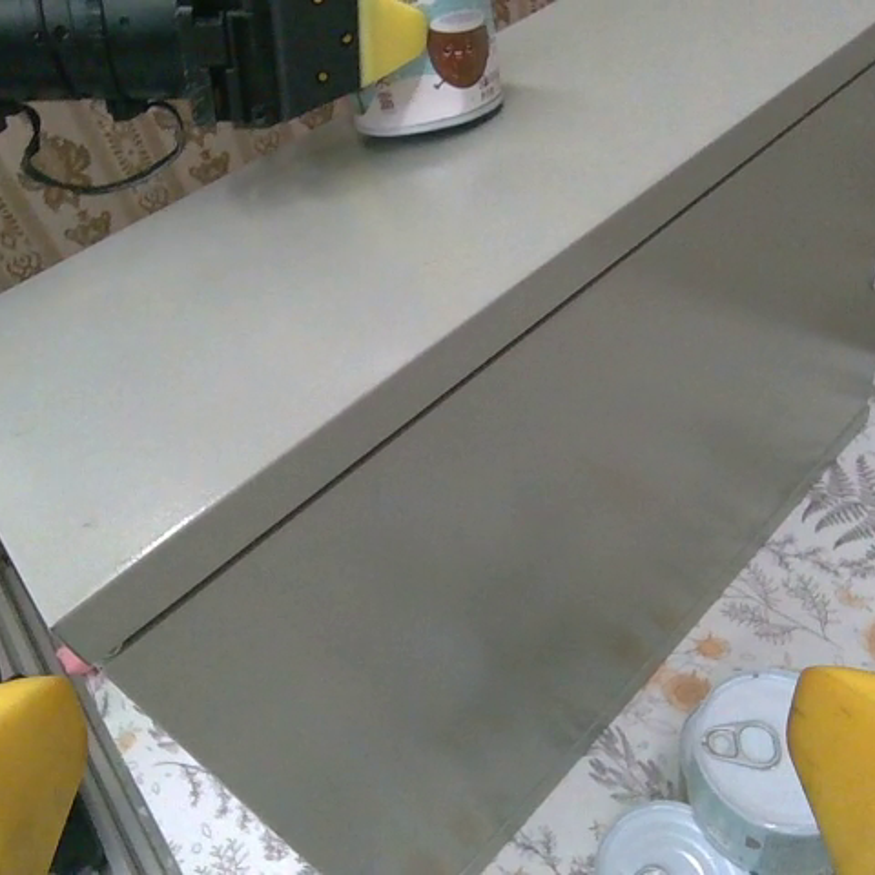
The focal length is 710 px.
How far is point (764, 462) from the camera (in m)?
0.463
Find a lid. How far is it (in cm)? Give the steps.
Position in the image: (737, 737)
Edges: (736, 679), (755, 822)
Apparent size = sqrt((755 - 736)^2 + (822 - 679)^2) = 144 px
Physical size ≈ 6.4 cm
Depth = focal length * physical size / apparent size = 710 * 6.4 / 144 = 31.6 cm
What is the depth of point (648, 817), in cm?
36.8
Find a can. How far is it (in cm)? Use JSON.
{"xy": [449, 86], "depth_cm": 31.7}
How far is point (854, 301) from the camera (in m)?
0.456
